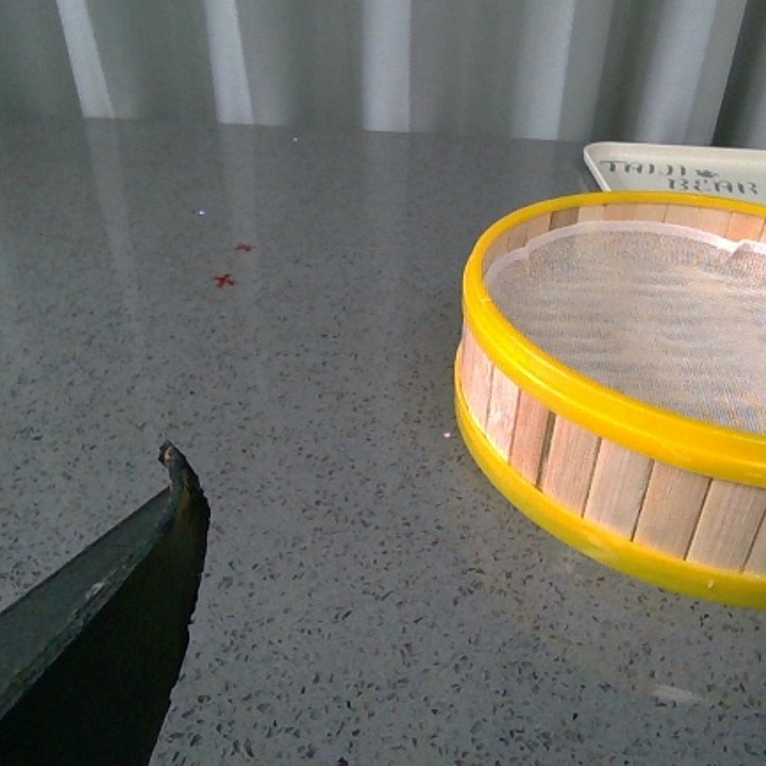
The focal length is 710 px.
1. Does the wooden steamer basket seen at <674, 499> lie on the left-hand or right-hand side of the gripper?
Should be right.
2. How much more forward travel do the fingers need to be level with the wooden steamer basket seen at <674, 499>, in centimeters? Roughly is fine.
Approximately 9 cm.
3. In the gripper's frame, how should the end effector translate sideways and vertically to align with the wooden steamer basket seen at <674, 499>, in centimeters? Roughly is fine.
Shift 7 cm right and 8 cm down.
